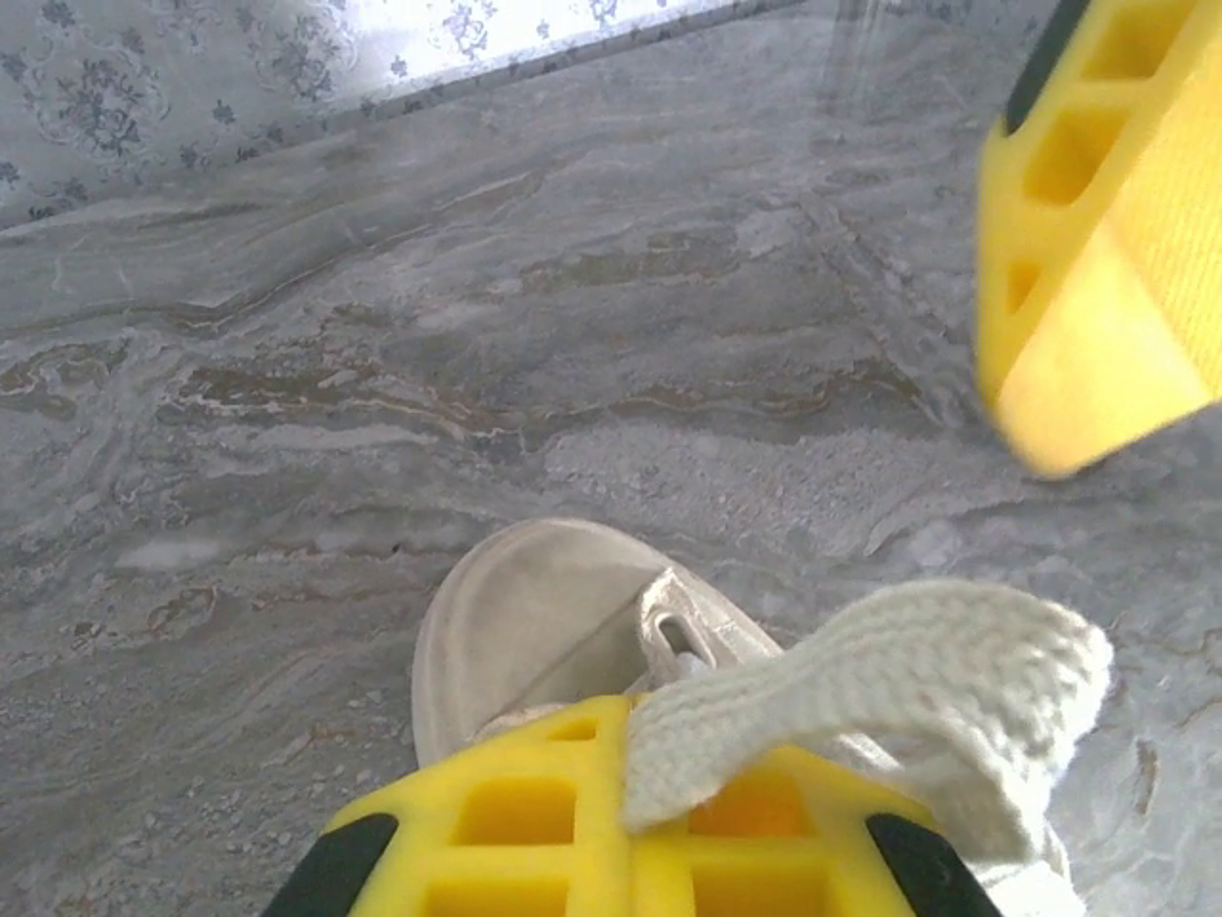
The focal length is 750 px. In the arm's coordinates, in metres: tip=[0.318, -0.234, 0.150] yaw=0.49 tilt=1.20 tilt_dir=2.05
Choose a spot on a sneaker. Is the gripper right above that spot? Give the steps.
Sneaker: at (562, 612)
Spot straight below the gripper: below the picture
Gap right in the picture ≈ -0.014 m
Gap up in the picture ≈ 0.065 m
Picture right, in the arm's axes = (cos(yaw), sin(yaw)) = (cos(0.49), sin(0.49)) = (0.882, 0.471)
Picture up, in the arm's axes = (-sin(yaw), cos(yaw)) = (-0.471, 0.882)
Move = gap right · picture right + gap up · picture up = -0.014 · (0.882, 0.471) + 0.065 · (-0.471, 0.882) = (-0.043, 0.051) m
Target = tip + move = (0.318, -0.234) + (-0.043, 0.051) = (0.275, -0.183) m
Length of the move = √((-0.043)² + 0.051²) = 0.067 m
Lined up (within 0.02 m)? 0.067 ≥ 0.02, so no
